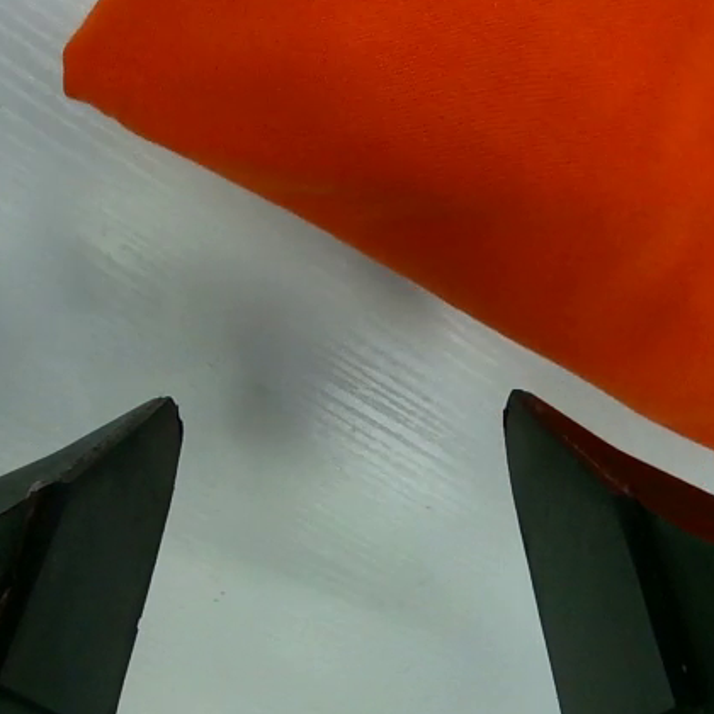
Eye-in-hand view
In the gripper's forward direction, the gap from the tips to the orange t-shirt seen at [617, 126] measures 3.7 centimetres.
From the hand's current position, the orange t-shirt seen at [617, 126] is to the right.
